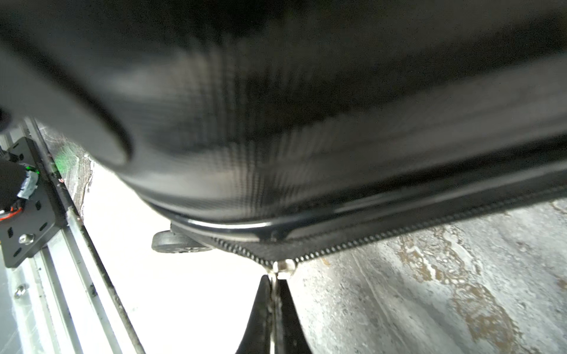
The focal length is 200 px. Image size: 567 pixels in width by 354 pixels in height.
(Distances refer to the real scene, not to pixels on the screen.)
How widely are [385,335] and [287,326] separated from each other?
0.116m

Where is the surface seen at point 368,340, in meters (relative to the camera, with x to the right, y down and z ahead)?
(0.064, 0.108, 0.138)

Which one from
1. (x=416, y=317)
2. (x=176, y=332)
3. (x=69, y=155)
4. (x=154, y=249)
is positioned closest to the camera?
(x=416, y=317)

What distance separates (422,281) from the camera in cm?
14.4

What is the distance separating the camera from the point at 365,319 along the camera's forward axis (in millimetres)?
142

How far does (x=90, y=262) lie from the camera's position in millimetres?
211

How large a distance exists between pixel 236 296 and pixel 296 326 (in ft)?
0.391

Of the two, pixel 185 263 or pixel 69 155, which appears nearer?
pixel 185 263

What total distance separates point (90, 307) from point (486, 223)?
1.157 feet

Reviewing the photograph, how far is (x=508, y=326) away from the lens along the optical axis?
12.6 centimetres

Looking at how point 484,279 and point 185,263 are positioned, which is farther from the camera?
point 185,263

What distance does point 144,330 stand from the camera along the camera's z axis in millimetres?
175

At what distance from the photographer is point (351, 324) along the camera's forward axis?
14.3 centimetres

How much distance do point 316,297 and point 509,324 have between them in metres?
0.121

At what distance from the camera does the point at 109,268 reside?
204 mm

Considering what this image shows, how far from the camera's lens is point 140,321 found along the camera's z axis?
179 mm

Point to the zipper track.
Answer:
(368, 240)

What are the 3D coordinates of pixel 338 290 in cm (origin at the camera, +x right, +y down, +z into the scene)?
(4.7, 8.3, 15.2)
